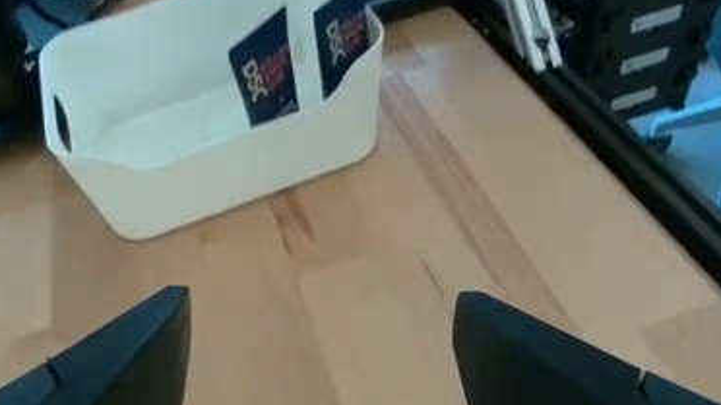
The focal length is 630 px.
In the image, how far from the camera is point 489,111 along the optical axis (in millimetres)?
425

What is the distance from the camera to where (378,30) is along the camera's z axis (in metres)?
0.348

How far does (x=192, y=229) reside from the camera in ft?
1.228

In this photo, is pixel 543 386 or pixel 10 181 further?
pixel 10 181

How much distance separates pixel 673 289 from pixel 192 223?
0.846ft

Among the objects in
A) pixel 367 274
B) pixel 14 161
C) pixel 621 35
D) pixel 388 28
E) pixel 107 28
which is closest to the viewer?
pixel 367 274

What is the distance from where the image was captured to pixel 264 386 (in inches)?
11.85

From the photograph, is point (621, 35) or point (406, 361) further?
point (621, 35)

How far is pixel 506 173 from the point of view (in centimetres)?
38.6

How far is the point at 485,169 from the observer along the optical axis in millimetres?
390

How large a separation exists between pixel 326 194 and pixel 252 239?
5.4cm

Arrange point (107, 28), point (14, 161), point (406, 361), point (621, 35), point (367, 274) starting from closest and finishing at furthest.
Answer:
point (406, 361) < point (367, 274) < point (107, 28) < point (14, 161) < point (621, 35)

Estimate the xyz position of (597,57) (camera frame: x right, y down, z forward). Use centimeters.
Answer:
(20.4, -12.8, 58.8)

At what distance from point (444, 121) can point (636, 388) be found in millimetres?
355

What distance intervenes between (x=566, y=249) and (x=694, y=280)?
0.189ft

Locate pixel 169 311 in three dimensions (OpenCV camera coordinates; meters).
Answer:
(-0.028, 0.016, 0.090)

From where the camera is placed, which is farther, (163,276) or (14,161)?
(14,161)

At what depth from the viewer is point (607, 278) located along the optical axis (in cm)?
33.2

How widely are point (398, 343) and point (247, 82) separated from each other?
6.12 inches

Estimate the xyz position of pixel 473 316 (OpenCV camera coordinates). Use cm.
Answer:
(1.7, 1.8, 10.1)

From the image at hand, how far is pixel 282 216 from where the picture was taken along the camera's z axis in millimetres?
376

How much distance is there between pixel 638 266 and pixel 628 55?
32.3cm

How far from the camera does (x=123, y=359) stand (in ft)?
0.236
